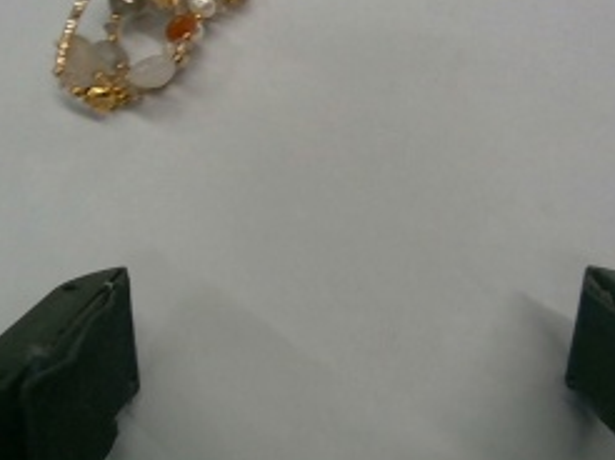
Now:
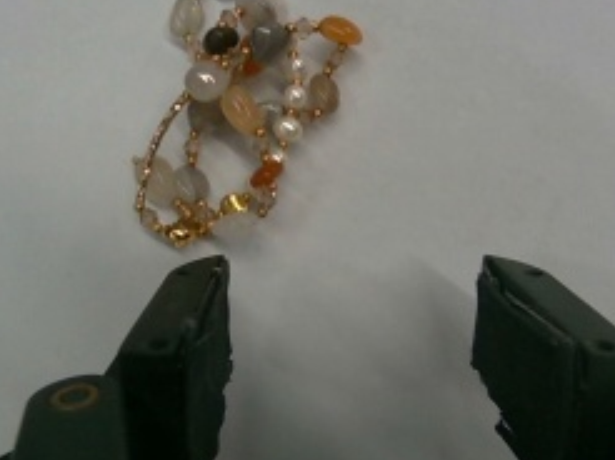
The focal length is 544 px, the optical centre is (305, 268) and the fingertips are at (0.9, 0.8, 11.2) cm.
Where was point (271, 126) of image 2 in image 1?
[186, 1]
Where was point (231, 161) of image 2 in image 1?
[151, 47]
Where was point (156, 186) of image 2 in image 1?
[76, 59]
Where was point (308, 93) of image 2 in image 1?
out of view
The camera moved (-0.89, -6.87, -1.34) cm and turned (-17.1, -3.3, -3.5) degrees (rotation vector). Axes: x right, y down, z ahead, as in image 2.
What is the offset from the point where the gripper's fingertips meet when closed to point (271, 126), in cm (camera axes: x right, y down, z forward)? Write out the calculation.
Same point in image 1: (186, 1)
Lens distortion: small
Corrected for the turn = (186, 1) rotated by (17.1, 3.3, 3.5) degrees = (221, -247)
Shift in y = -247 − 126 = -373 px
Pixels from centre = -247 − 268 = -515 px
Depth = (focal length × move down − pixels from centre × move ahead) / shift = (544 × (-6.87) − (-515) × (-1.34)) / (-373) = (-3737.28 − 690.1) / (-373) = -4427.38 / (-373) = 11.9 cm
Right of the camera = (x − centre x) × depth / focal length = (271 − 305) × 11.9 / 544 = -0.7 cm
Down from the camera = (y − centre y) × depth / focal length = (126 − 268) × 11.9 / 544 = -3.1 cm
From the fingertips = (right, down, depth) − fingertips = (-0.7, -3.1, 11.9) − (0.9, 0.8, 11.2) = (-1.6, -3.9, 0.7) cm
Between the fingers? no
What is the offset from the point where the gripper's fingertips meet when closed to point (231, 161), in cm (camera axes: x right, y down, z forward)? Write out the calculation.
Same point in image 1: (151, 47)
Lens distortion: small
Corrected for the turn = (151, 47) rotated by (17.1, 3.3, 3.5) degrees = (180, -181)
Shift in y = -181 − 161 = -342 px
Pixels from centre = -181 − 268 = -449 px
Depth = (focal length × move down − pixels from centre × move ahead) / shift = (544 × (-6.87) − (-449) × (-1.34)) / (-342) = (-3737.28 − 601.66) / (-342) = -4338.94 / (-342) = 12.7 cm
Right of the camera = (x − centre x) × depth / focal length = (231 − 305) × 12.7 / 544 = -1.7 cm
Down from the camera = (y − centre y) × depth / focal length = (161 − 268) × 12.7 / 544 = -2.5 cm
From the fingertips = (right, down, depth) − fingertips = (-1.7, -2.5, 12.7) − (0.9, 0.8, 11.2) = (-2.6, -3.3, 1.5) cm
Between the fingers? no
